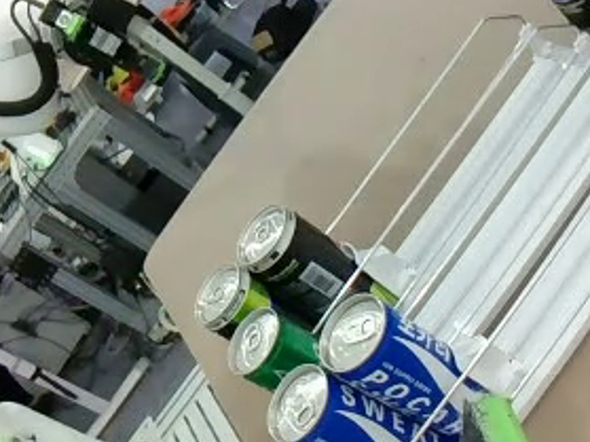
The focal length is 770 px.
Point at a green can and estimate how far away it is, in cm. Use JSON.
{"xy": [267, 347], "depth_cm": 51.1}
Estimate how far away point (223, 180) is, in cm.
104.7
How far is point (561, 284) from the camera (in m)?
0.53
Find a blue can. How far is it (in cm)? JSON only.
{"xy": [375, 352], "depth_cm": 43.4}
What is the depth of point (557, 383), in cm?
49.3
